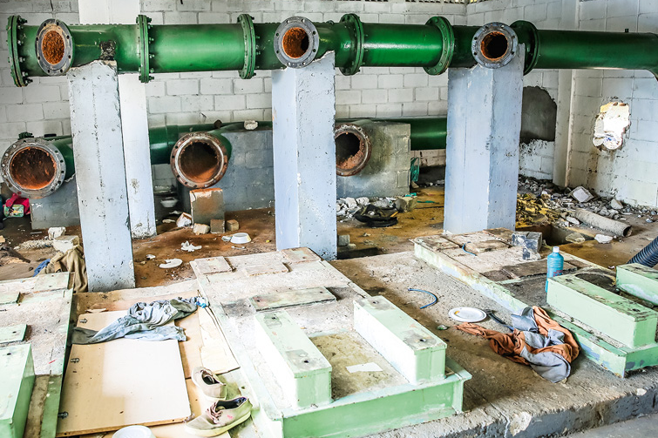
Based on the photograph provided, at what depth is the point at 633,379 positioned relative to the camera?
2966mm

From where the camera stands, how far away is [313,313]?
332 centimetres

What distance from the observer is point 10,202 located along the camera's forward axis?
7.36m

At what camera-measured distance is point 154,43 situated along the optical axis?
4.14 metres

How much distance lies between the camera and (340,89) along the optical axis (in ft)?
29.1

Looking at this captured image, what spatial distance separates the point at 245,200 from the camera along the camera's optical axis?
741 centimetres

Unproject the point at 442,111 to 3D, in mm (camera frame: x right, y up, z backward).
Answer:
(1903, 1826, -9767)

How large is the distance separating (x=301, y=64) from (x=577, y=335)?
2653 mm

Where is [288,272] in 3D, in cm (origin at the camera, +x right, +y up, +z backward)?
(-29, -37, -403)

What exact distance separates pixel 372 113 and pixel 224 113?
2425 millimetres

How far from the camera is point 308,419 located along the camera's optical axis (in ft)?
7.84

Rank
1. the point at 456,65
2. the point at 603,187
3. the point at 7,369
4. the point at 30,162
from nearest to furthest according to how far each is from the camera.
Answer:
the point at 7,369
the point at 456,65
the point at 30,162
the point at 603,187

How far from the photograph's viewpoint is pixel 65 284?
3852mm

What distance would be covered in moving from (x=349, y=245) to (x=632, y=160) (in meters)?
3.78

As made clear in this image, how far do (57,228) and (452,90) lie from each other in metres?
4.60

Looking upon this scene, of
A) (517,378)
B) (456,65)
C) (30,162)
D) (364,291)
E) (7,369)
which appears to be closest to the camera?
(7,369)

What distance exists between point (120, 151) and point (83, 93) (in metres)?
0.49

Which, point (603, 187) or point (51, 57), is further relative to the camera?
point (603, 187)

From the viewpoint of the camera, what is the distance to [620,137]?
7.31m

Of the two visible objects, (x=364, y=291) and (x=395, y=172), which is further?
(x=395, y=172)

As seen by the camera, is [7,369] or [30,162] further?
[30,162]

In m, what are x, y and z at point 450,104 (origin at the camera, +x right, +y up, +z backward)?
(1.13, 1.07, -5.40)

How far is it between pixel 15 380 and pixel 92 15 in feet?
14.7
